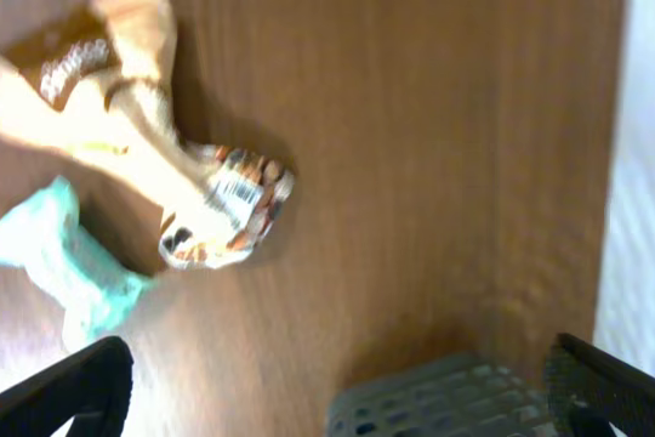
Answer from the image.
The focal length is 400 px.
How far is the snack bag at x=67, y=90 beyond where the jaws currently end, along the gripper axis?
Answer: 20.1 centimetres
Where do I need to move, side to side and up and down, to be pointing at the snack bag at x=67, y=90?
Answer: Left 19.0 centimetres / up 3.5 centimetres
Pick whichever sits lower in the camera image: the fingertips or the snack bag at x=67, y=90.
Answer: The fingertips
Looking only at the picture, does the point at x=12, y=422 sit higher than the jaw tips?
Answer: No
